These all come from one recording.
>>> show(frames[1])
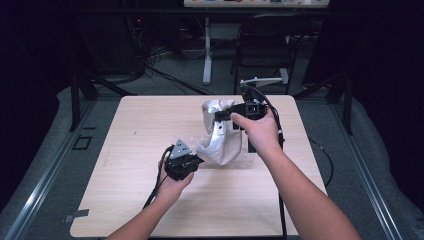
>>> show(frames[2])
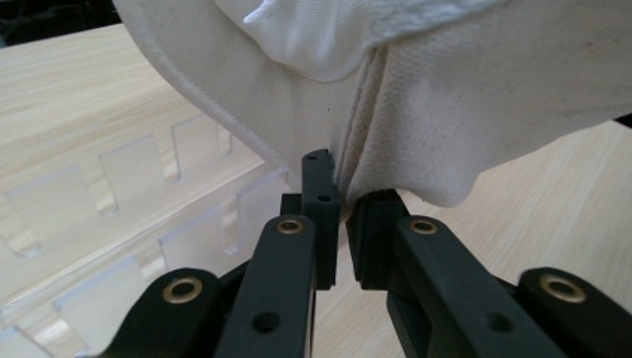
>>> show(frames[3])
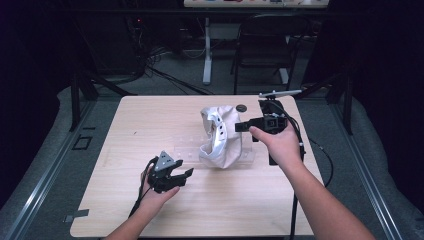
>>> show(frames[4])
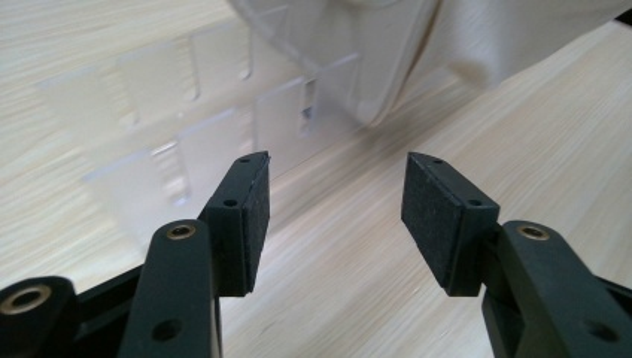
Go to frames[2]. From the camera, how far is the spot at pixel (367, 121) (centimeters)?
8.1 cm.
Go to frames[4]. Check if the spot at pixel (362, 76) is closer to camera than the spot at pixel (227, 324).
No.
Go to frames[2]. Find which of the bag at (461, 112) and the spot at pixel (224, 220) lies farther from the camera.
The spot at pixel (224, 220).
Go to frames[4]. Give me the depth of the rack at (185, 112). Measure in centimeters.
20.9 cm.
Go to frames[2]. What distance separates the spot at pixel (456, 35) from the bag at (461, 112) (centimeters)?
2.3 cm.
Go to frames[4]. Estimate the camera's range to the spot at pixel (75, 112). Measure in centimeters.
16.7 cm.
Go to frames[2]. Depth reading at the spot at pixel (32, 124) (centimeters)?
25.6 cm.
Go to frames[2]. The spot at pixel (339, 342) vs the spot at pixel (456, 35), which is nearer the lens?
The spot at pixel (456, 35).
